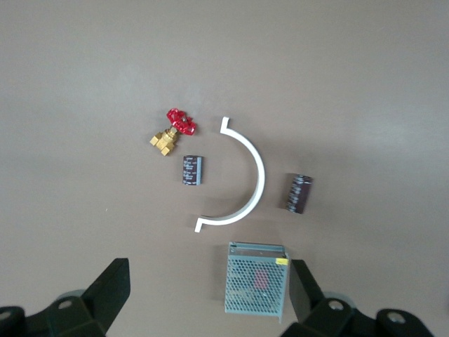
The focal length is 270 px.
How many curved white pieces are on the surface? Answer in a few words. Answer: Just one
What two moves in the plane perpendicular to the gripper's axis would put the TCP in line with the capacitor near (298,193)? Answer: 12.6 cm to the right / 0.2 cm up
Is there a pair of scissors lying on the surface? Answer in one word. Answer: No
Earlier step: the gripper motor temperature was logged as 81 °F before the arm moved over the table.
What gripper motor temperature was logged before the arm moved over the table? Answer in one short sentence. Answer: The logged gripper motor temperature was 81 °F.
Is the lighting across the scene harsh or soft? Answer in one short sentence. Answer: The lighting is soft and fairly even.
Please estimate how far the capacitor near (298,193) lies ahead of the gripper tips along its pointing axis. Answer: About 27.8 cm
